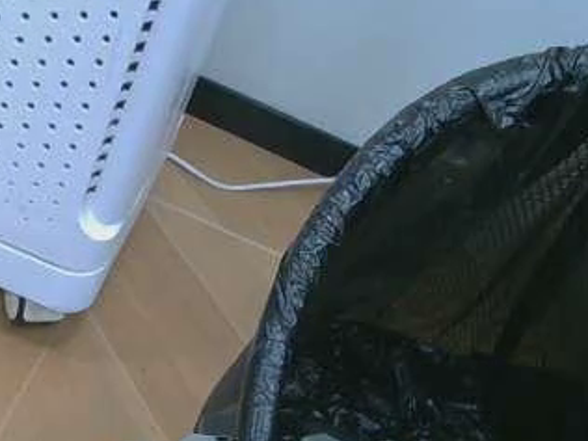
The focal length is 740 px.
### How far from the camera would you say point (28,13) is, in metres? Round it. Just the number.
0.43

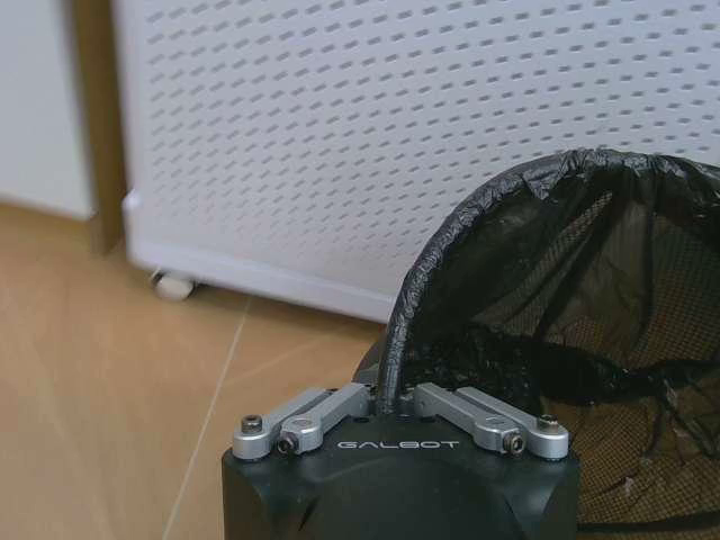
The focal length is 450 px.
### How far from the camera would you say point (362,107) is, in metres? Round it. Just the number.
0.43

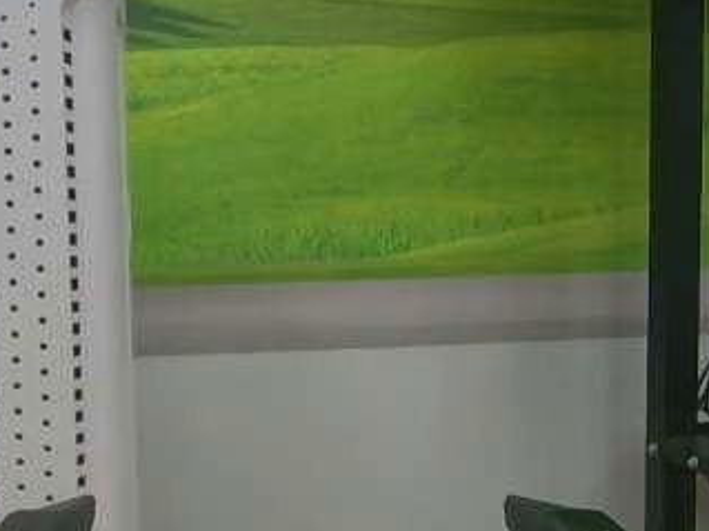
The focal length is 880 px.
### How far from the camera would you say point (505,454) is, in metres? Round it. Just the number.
1.14

